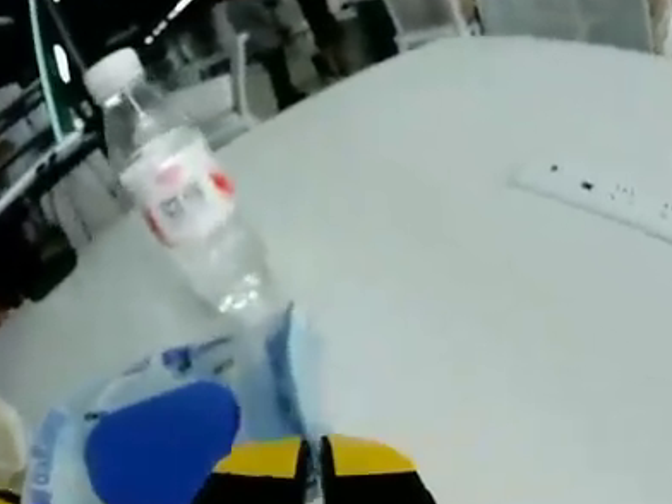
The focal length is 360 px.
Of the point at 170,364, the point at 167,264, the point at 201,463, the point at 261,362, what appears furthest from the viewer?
the point at 167,264

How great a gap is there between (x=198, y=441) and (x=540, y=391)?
16.1cm

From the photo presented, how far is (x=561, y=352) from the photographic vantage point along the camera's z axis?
0.140 meters

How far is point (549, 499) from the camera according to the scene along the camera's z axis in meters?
0.095

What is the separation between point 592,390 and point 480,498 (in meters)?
0.067

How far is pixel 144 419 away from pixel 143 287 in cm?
16.1

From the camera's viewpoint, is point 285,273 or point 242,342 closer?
point 242,342

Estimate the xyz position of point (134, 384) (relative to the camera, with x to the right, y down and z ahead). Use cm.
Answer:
(-12.8, 8.5, 19.6)

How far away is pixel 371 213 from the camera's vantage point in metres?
0.273

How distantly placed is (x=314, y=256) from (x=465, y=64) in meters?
0.497

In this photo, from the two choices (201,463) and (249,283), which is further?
(249,283)

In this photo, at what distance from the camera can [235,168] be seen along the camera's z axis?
451 mm

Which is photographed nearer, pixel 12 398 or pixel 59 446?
pixel 59 446

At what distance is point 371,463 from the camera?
83 mm

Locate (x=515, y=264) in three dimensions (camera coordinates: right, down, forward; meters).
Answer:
(0.102, 0.006, 0.190)

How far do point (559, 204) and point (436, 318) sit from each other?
12.6cm

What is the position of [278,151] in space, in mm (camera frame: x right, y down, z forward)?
(-71, -127, 444)

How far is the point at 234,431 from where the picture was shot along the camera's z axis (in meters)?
0.151

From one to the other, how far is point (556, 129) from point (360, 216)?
0.712 ft

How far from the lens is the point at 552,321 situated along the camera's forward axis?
0.154 metres

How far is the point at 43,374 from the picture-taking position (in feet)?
0.800

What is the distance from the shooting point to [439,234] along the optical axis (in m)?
0.230

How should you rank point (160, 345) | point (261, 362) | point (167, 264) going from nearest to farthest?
point (261, 362) < point (160, 345) < point (167, 264)
